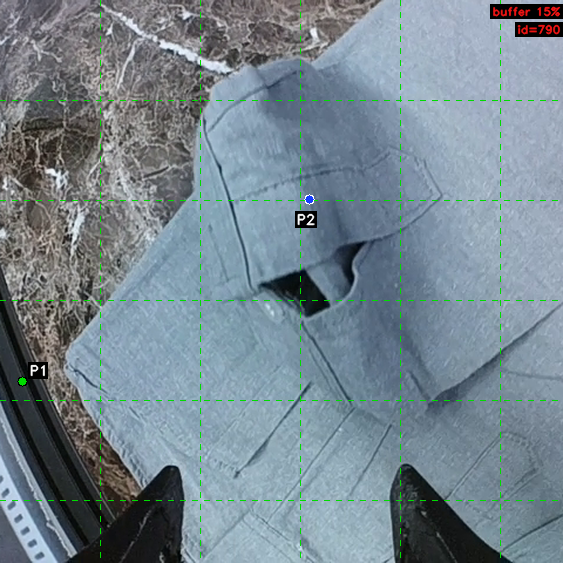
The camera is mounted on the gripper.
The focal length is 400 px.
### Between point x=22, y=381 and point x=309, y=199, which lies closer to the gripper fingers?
Point x=309, y=199

